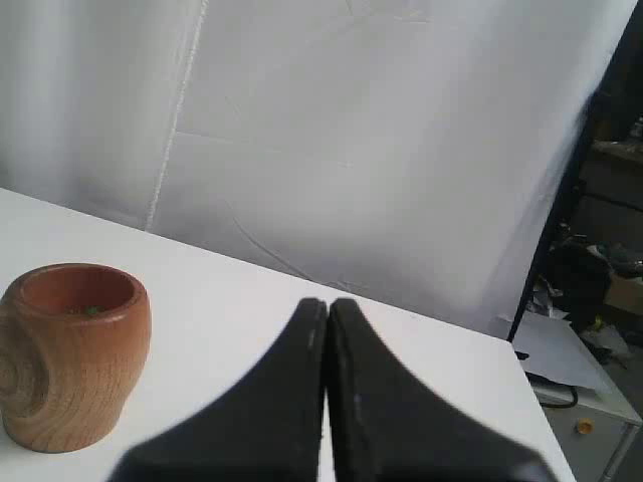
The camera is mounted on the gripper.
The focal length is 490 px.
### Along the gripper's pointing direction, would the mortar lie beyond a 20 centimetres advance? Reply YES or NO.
NO

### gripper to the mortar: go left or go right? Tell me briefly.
From what I can see, left.

